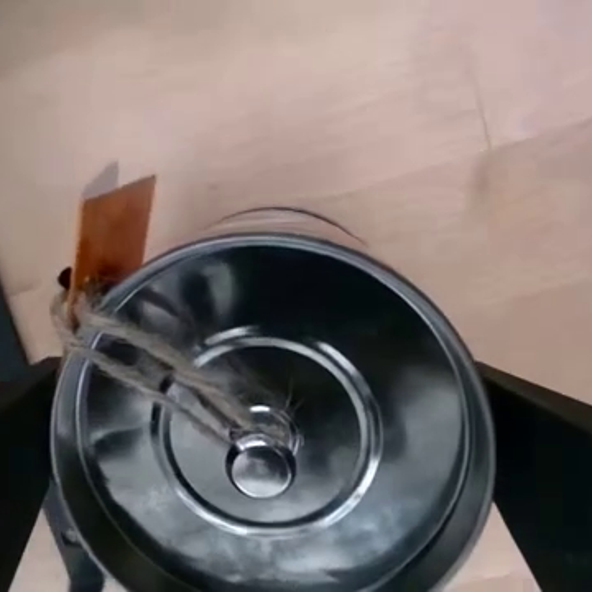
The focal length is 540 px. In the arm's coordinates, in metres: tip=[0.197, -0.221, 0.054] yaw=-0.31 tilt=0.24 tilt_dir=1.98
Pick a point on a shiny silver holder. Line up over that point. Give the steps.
Shiny silver holder: at (260, 438)
Where the gripper would land: (270, 386)
Offset right in the picture ≈ 0.000 m
Offset up in the picture ≈ -0.001 m
Picture right, in the arm's axes = (cos(yaw), sin(yaw)) = (cos(-0.31), sin(-0.31)) = (0.952, -0.305)
Picture up, in the arm's axes = (-sin(yaw), cos(yaw)) = (0.305, 0.952)
Move = offset right × picture right + offset up × picture up = 0.000 × (0.952, -0.305) + (-0.001) × (0.305, 0.952) = (0.000, -0.001) m
Target = tip + move = (0.197, -0.221) + (0.000, -0.001) = (0.197, -0.222) m
Length of the move = √(0.000² + (-0.001)²) = 0.001 m
Lined up to begin with (within 0.02 m)? 0.001 < 0.02, so yes
